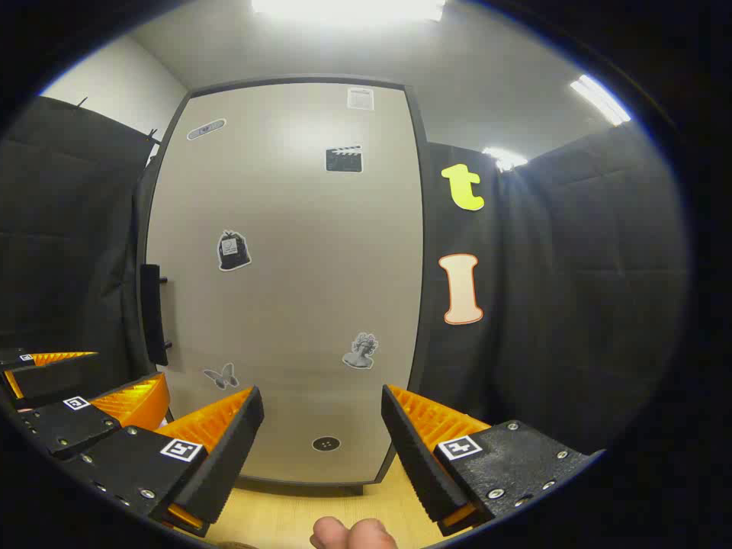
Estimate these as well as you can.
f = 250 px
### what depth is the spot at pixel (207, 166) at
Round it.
26 centimeters

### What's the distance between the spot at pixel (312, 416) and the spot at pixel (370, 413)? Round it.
8 centimeters

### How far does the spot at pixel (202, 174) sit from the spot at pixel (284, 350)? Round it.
30 centimeters

